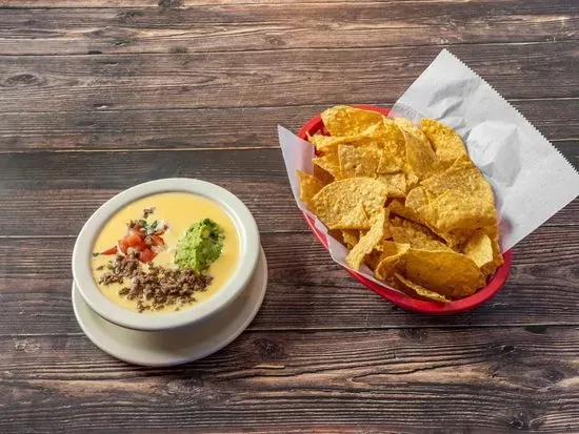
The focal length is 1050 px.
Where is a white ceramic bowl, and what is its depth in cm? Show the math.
Location: (180, 316)
Endpoints: (75, 281), (256, 230)
Apparent size = sqrt((256 - 75)^2 + (281 - 230)^2) = 188 px
Actual size ≈ 15.3 cm
Depth = focal length * actual size / apparent size = 1050 * 15.3 / 188 = 85.5 cm
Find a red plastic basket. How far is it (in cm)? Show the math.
Location: (401, 296)
Endpoints: (298, 135), (462, 311)
Apparent size = sqrt((462 - 298)^2 + (311 - 135)^2) = 241 px
Actual size ≈ 19.5 cm
Depth = focal length * actual size / apparent size = 1050 * 19.5 / 241 = 85.0 cm
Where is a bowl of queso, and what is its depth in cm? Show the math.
Location: (165, 254)
Endpoints: (75, 280), (256, 227)
Apparent size = sqrt((256 - 75)^2 + (280 - 227)^2) = 189 px
Actual size ≈ 15.4 cm
Depth = focal length * actual size / apparent size = 1050 * 15.4 / 189 = 85.6 cm
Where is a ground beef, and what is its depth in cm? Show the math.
Location: (154, 283)
Endpoints: (103, 274), (204, 290)
Apparent size = sqrt((204 - 103)^2 + (290 - 274)^2) = 102 px
Actual size ≈ 8.2 cm
Depth = focal length * actual size / apparent size = 1050 * 8.2 / 102 = 84.4 cm
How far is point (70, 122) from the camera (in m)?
1.067
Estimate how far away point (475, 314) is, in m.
0.886
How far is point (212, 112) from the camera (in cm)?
107.5
